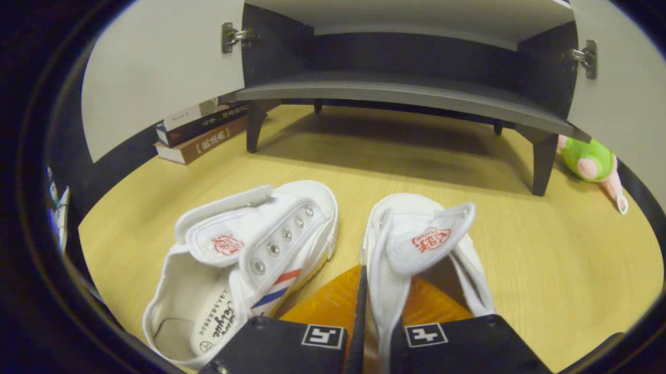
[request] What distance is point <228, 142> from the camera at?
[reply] ~431mm.
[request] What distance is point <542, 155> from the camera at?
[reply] ~185mm.
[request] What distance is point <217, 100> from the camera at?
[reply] ~378mm.
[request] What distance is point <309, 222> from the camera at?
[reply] ~169mm.
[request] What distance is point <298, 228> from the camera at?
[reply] ~155mm.
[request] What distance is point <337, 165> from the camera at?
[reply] ~311mm.
